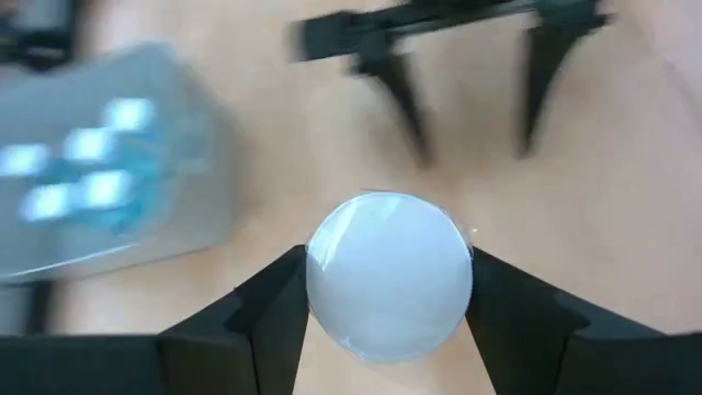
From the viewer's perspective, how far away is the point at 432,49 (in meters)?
0.267

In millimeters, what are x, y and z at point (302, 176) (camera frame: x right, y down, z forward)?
(-39, -19, 267)

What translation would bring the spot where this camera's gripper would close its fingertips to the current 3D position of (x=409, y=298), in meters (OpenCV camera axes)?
(0.004, 0.006, -0.017)

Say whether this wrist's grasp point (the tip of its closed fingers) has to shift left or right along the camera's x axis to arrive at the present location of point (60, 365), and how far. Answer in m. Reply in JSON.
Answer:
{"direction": "left", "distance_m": 0.040}

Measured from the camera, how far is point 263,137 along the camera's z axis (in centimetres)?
28.7

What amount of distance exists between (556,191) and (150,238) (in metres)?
0.246

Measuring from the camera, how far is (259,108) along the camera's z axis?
11.72 inches

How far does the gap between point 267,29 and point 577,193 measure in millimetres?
284

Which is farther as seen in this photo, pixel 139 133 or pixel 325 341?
pixel 139 133

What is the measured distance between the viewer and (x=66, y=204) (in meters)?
0.245

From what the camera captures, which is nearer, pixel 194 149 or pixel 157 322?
pixel 194 149

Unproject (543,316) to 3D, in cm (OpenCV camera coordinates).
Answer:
(3.5, 2.1, 6.5)

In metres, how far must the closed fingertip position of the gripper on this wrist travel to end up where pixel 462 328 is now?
0.124

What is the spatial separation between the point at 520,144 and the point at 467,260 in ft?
0.536

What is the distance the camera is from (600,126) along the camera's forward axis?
21.7cm

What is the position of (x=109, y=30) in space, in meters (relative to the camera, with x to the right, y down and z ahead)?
(-0.272, -0.190, 0.390)

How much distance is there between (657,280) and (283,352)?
0.683ft

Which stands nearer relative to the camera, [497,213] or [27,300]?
[497,213]

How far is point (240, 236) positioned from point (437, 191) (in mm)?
147

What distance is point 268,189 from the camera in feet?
0.893

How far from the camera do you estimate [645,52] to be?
222mm

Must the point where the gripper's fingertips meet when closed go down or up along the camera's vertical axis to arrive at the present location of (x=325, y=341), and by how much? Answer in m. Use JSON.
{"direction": "down", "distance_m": 0.071}

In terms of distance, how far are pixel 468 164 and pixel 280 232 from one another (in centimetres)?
14.0

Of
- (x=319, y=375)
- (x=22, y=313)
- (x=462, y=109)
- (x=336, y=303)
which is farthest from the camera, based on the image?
(x=22, y=313)

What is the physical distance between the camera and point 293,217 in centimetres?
25.9

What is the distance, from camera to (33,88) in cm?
26.1

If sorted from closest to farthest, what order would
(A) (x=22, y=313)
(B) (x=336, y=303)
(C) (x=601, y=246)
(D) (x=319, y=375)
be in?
(B) (x=336, y=303) < (C) (x=601, y=246) < (D) (x=319, y=375) < (A) (x=22, y=313)
